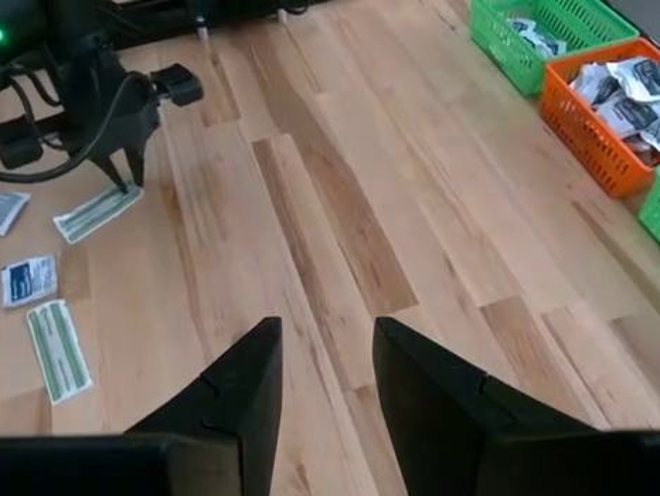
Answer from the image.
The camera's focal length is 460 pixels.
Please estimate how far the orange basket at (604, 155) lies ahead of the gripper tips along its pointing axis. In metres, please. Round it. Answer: 0.33 m
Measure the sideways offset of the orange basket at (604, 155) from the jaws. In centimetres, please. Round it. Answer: right by 28 cm
